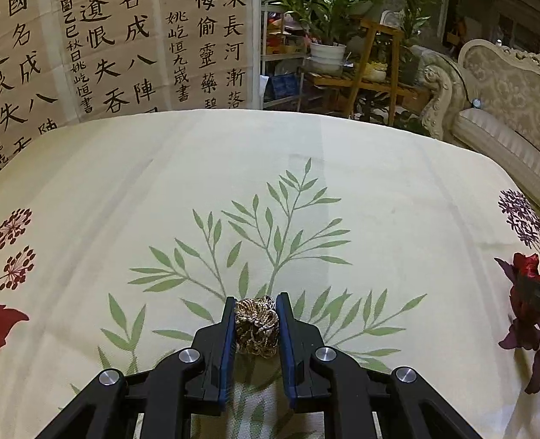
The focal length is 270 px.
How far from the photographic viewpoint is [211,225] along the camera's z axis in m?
0.173

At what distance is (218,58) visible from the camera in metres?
0.743

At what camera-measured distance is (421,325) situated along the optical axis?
12.7 centimetres

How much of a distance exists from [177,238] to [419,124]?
4.877ft

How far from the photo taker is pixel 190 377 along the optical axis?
2.57 inches

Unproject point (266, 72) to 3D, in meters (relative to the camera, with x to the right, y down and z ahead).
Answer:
(-0.008, -0.717, 1.140)

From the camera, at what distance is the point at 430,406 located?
48 millimetres

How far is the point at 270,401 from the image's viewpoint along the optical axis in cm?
9.8

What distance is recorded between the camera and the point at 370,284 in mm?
147

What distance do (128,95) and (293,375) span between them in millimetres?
812

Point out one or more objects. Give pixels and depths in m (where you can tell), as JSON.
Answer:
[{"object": "flowered tablecloth", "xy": [167, 174], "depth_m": 0.213}, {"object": "red wad", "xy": [525, 264]}]

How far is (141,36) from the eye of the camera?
541 millimetres

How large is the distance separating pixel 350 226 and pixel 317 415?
0.124 m

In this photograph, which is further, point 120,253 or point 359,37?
point 359,37

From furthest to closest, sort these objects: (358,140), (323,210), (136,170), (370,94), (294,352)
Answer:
(370,94) > (358,140) > (136,170) > (323,210) > (294,352)

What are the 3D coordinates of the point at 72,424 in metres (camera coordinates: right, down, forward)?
(-0.050, 0.051, 0.037)

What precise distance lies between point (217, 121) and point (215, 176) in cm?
11.4

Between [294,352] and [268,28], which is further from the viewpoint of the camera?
[268,28]
